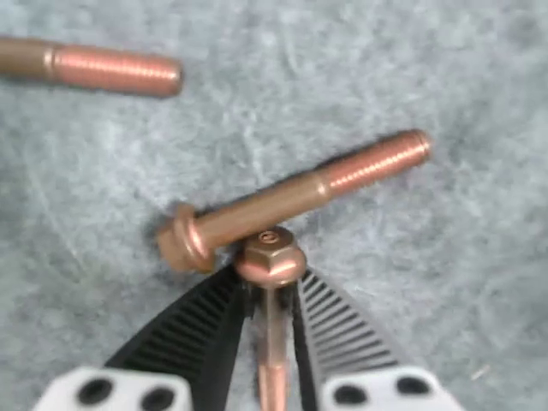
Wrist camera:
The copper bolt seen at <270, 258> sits 9.7cm from the camera.
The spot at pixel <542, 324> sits 12.2cm from the camera.
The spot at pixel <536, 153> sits 9.9cm from the camera.
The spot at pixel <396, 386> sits 7.2cm from the camera.
